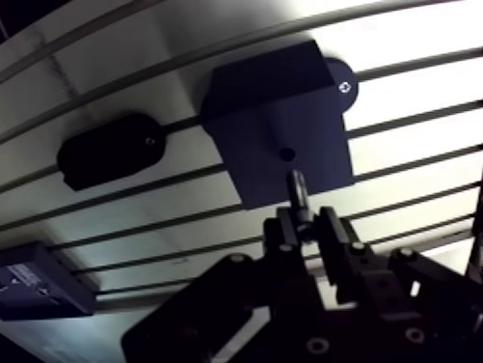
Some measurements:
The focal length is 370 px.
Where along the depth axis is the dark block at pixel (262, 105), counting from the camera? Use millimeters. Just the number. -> 195
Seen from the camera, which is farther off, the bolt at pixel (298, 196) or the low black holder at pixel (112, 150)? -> low black holder
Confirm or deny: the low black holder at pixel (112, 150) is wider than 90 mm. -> no
